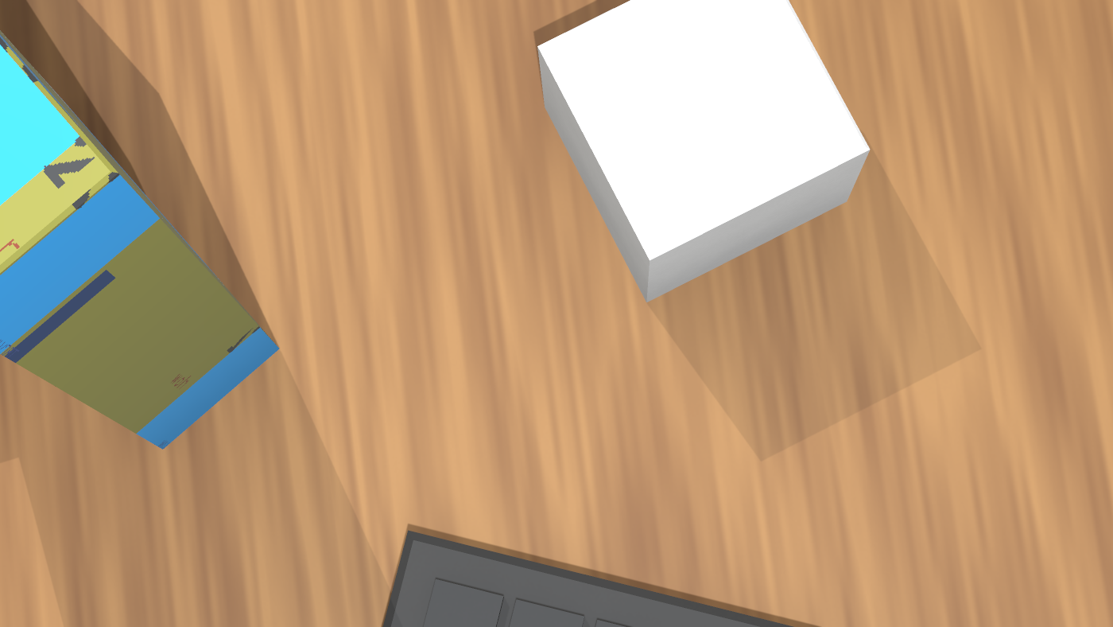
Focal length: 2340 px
The real-world distance between the cube near x=699, y=130 and the surface at x=986, y=317 is approximately 9.4 centimetres.
In camera coordinates, the surface at x=986, y=317 has a depth of 55.8 centimetres.
The distance of the surface at x=60, y=135 from the surface at x=864, y=453 is about 24.0 centimetres.
The depth of the cube near x=699, y=130 is 51.2 centimetres.
From the surface at x=797, y=156 to the surface at x=750, y=74 it is 2.1 centimetres.
Between the surface at x=612, y=231 and the surface at x=982, y=291, the distance is 9.0 centimetres.
The surface at x=750, y=74 has a depth from the camera of 51.4 centimetres.
